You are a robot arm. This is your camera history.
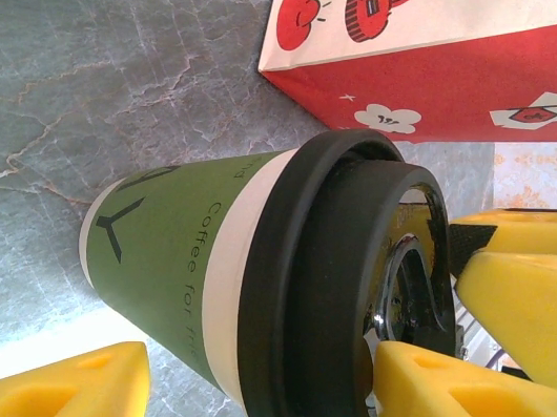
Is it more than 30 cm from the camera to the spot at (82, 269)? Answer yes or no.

No.

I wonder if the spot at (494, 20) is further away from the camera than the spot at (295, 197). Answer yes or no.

Yes.

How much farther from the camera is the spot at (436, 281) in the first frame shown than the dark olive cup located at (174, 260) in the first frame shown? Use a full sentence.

The depth of the spot at (436, 281) in the first frame shown exceeds that of the dark olive cup located at (174, 260) in the first frame shown by 2.6 cm.

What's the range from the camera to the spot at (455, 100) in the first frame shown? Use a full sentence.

Relative to the camera, the spot at (455, 100) in the first frame shown sits at a depth of 20.1 cm.

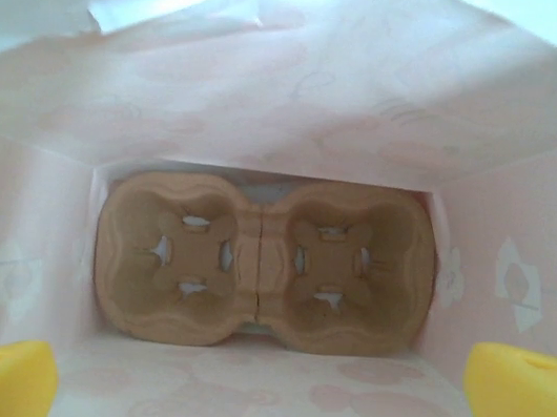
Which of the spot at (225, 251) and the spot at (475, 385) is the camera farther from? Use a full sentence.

Ranking the spot at (225, 251) and the spot at (475, 385) by depth, the farther comes out as the spot at (225, 251).

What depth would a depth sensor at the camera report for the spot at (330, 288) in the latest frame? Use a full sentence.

The camera is separated from the spot at (330, 288) in the latest frame by 30.3 cm.

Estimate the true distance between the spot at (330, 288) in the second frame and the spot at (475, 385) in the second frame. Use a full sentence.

The distance from the spot at (330, 288) in the second frame to the spot at (475, 385) in the second frame is 21.1 cm.

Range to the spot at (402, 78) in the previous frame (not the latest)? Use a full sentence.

The z-distance from the camera to the spot at (402, 78) in the previous frame (not the latest) is 20.1 cm.

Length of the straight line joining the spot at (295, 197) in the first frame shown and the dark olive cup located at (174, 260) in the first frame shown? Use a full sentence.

Between the spot at (295, 197) in the first frame shown and the dark olive cup located at (174, 260) in the first frame shown, the distance is 3.8 cm.

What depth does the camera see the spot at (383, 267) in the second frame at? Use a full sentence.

The camera is separated from the spot at (383, 267) in the second frame by 29.5 cm.

